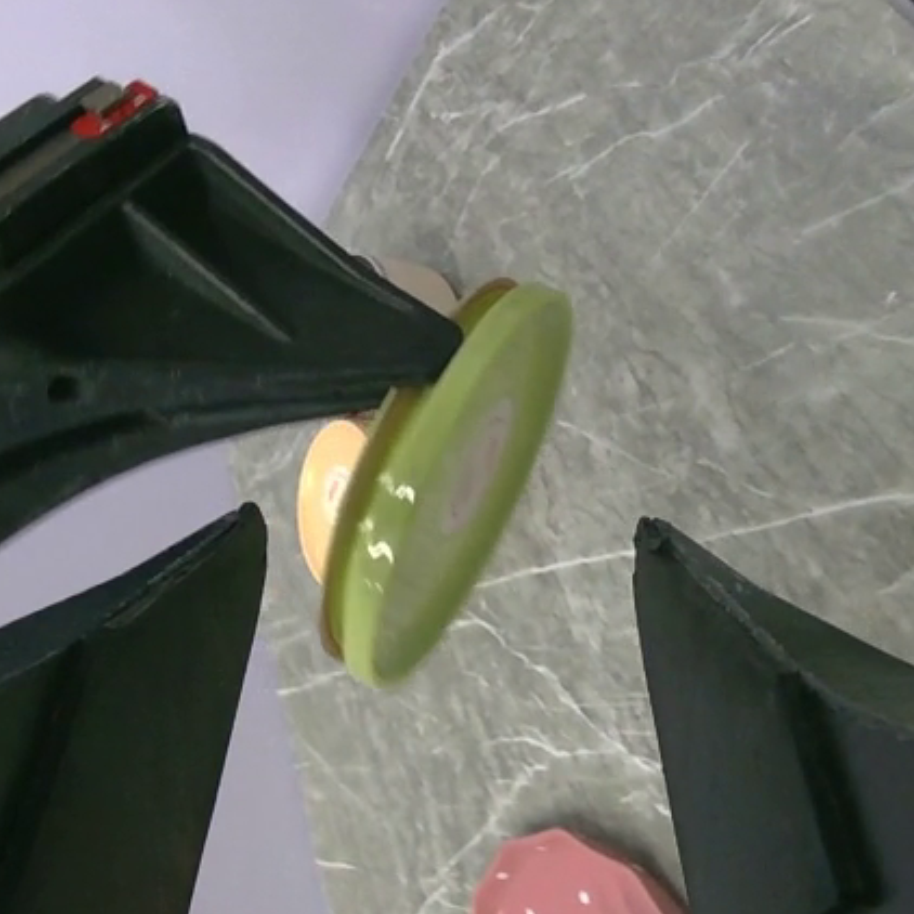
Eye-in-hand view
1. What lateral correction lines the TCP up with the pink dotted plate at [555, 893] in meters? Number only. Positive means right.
0.047
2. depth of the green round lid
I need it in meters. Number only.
0.181
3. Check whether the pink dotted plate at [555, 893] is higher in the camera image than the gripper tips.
no
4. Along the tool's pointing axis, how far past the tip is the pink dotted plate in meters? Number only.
0.022
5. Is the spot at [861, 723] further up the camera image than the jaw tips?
no
